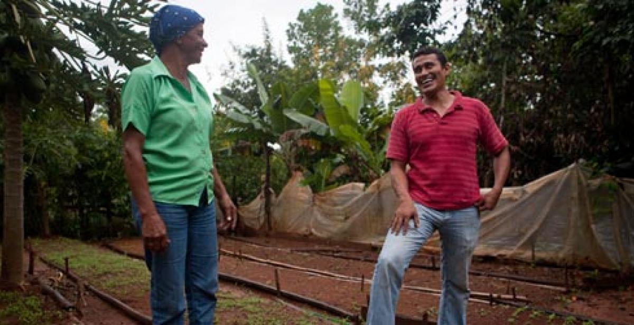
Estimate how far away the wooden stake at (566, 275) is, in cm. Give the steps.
Edges: (566, 266), (566, 287)
Actual size ≈ 23.5 cm
Apparent size = 287 - 266 = 21 px
Focal length ≈ 550 px
Depth = focal length * actual size / apparent size = 550 * 23.5 / 21 = 615.5 cm
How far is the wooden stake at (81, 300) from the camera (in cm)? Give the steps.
Edges: (78, 278), (82, 316)
Actual size ≈ 29.7 cm
Apparent size = sqrt((82 - 78)^2 + (316 - 278)^2) = 38 px
Depth = focal length * actual size / apparent size = 550 * 29.7 / 38 = 429.9 cm
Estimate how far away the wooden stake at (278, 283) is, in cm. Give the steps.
Edges: (275, 267), (279, 296)
Actual size ≈ 30.4 cm
Apparent size = sqrt((279 - 275)^2 + (296 - 267)^2) = 29 px
Depth = focal length * actual size / apparent size = 550 * 30.4 / 29 = 576.6 cm
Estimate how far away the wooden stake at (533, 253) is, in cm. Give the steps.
Edges: (532, 238), (533, 264)
Actual size ≈ 37.8 cm
Apparent size = sqrt((533 - 532)^2 + (264 - 238)^2) = 26 px
Depth = focal length * actual size / apparent size = 550 * 37.8 / 26 = 799.6 cm
